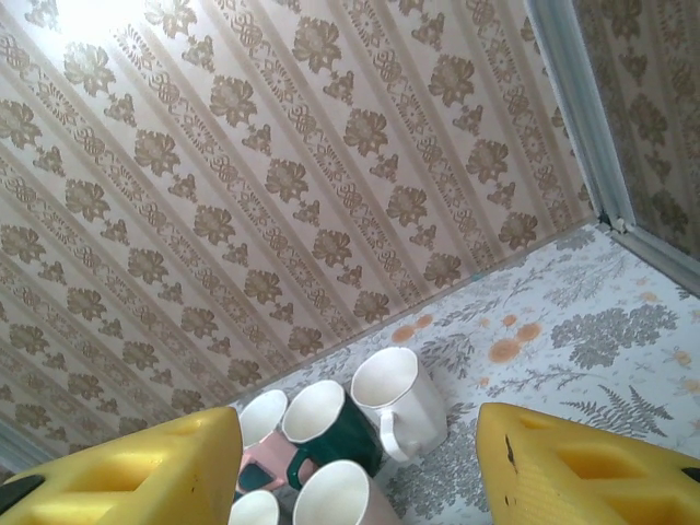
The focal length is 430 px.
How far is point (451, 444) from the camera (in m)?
0.488
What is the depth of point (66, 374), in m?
0.807
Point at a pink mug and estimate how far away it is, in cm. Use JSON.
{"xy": [264, 448], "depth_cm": 49.1}
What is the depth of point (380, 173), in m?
0.662
